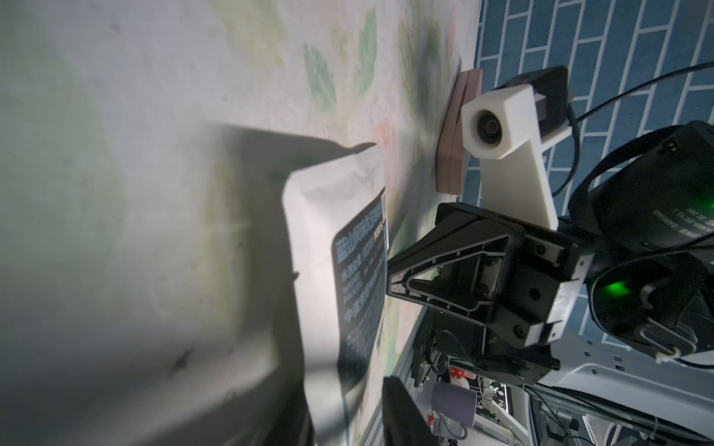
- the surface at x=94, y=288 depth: 3.8 cm
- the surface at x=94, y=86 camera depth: 3.5 cm
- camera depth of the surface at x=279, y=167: 6.8 cm
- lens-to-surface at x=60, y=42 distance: 3.2 cm
